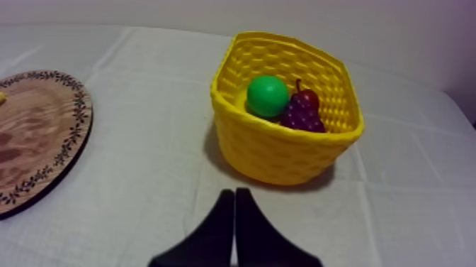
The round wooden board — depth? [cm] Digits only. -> 34.2
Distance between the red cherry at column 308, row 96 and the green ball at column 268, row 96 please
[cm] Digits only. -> 7.2
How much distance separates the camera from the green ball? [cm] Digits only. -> 39.6
